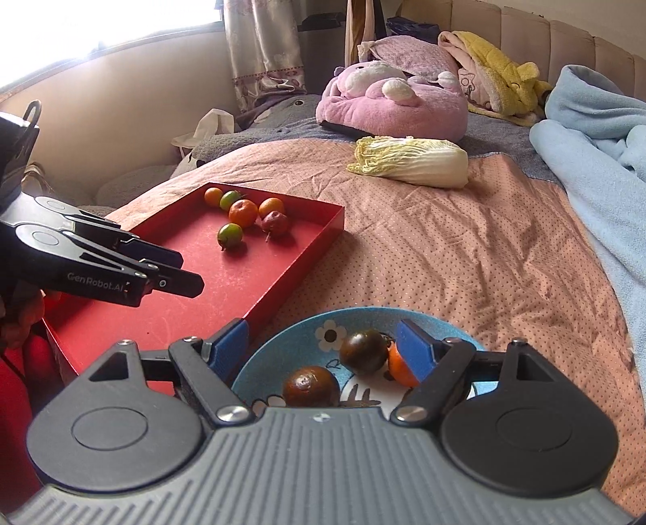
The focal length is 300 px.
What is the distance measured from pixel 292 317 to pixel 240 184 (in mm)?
316

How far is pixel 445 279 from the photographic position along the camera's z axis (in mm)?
296

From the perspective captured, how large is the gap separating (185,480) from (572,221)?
0.540 metres

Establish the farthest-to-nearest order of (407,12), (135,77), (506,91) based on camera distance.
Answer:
(407,12), (135,77), (506,91)

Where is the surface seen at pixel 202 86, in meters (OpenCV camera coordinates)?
(-0.633, -0.879, 1.325)

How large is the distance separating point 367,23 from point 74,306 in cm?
150.2

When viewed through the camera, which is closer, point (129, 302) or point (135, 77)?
point (129, 302)

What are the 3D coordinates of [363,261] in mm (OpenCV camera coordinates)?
(45, 8, 335)

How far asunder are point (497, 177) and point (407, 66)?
84.9cm

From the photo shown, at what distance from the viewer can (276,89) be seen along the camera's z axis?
4.589ft

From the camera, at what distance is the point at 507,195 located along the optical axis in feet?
1.282

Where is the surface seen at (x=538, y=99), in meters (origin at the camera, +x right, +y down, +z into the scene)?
(0.833, -0.597, 0.829)

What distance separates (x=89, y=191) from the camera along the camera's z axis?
0.974 m

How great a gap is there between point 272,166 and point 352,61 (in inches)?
39.50

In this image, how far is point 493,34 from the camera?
3.851ft

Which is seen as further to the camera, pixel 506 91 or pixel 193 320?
pixel 506 91

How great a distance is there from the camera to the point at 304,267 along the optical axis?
0.305 metres

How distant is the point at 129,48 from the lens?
3.000 ft

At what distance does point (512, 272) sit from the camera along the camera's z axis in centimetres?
29.3

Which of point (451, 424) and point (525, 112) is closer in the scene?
point (451, 424)

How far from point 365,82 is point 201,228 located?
50.2 cm

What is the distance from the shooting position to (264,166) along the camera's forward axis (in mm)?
551

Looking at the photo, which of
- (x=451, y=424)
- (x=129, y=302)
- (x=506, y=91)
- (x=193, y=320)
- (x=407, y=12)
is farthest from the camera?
(x=407, y=12)
